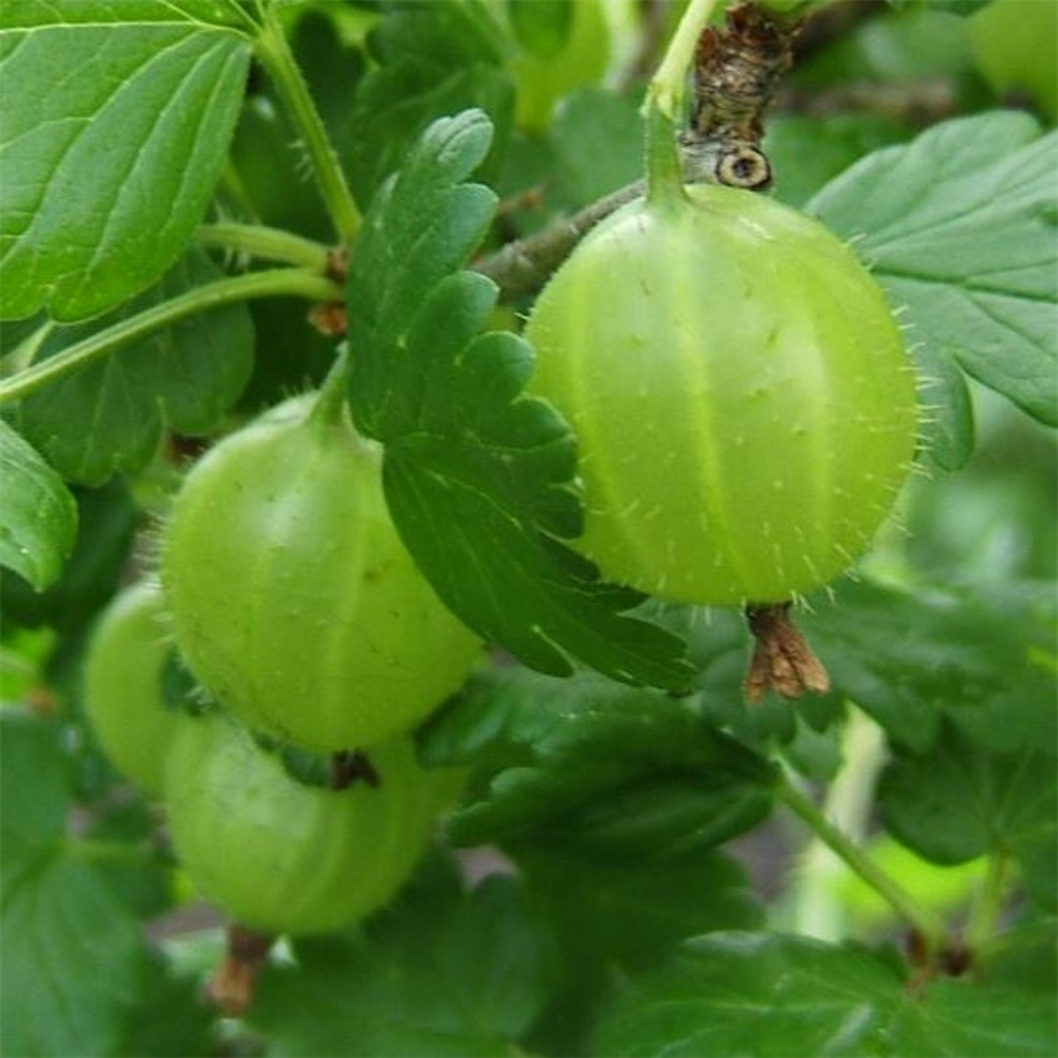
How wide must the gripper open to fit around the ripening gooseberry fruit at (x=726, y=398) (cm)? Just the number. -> 1.9
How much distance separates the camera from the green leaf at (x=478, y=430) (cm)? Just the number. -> 14.2
